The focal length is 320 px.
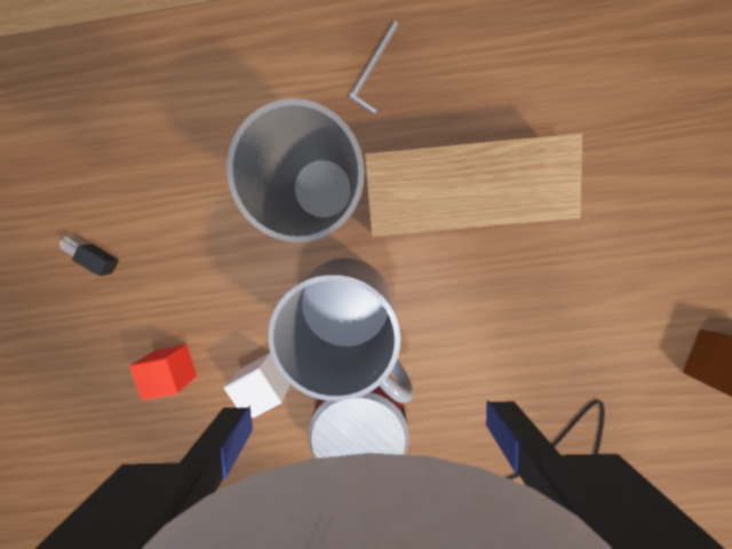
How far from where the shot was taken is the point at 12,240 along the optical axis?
276mm

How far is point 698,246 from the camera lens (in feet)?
0.866

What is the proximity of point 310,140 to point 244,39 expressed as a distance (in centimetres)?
11.3

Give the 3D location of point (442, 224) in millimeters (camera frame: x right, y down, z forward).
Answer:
(54, -35, 224)

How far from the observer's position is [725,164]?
0.828 feet

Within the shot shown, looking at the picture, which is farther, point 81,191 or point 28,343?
point 28,343

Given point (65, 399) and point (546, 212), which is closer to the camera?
point (546, 212)

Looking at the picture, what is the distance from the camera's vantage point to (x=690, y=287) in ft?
0.885

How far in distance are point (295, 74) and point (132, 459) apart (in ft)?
1.257

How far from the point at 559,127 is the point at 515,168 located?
0.248 feet

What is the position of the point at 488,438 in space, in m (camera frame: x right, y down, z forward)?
(0.115, 0.154, 0.298)

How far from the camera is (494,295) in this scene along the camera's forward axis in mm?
275

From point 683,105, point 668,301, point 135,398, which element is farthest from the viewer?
point 135,398

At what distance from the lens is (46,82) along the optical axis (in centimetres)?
25.3

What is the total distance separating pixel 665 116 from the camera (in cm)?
24.7

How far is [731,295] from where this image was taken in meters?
0.270

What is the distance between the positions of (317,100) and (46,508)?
0.477 m
